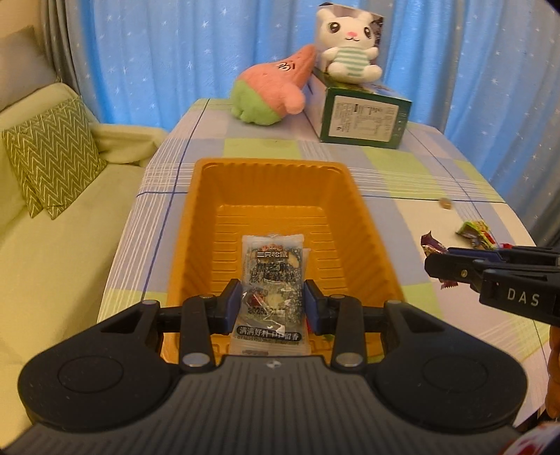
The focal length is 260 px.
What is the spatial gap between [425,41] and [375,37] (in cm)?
32.5

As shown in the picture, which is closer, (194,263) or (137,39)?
(194,263)

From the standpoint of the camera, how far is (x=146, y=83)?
942 millimetres

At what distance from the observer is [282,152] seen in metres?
0.501

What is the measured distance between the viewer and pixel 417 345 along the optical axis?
0.196 feet

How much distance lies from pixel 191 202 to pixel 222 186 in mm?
83

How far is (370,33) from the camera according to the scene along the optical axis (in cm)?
42.7

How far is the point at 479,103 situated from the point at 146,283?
3.688 feet

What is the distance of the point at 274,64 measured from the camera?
550mm

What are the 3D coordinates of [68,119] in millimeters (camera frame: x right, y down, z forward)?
(-826, -412, 750)

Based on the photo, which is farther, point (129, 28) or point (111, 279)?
point (129, 28)

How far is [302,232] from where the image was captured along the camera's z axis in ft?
1.176

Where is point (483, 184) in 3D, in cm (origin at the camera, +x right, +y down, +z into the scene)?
(54.8, -9.5, 51.6)

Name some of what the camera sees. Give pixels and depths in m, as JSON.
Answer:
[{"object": "sofa", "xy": [70, 251], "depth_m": 0.666}, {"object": "orange tray", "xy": [196, 224], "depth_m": 0.279}]

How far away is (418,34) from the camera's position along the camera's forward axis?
2.011 ft

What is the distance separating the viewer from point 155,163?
0.445 meters

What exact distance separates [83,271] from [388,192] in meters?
0.838

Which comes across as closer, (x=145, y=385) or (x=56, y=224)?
(x=145, y=385)
